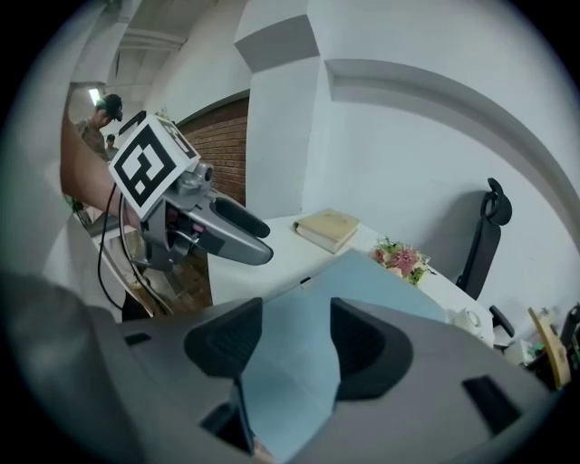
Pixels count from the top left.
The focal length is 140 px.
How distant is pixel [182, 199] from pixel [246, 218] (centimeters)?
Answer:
Approximately 10.3 centimeters.
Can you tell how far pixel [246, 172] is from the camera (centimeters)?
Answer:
Approximately 76.5 centimeters.
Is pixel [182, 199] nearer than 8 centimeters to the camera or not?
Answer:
No.
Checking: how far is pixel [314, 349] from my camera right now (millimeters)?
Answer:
Approximately 123 millimeters.
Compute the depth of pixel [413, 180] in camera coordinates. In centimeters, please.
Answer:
Approximately 52.4 centimeters.
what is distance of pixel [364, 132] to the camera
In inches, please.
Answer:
Approximately 21.7 inches.
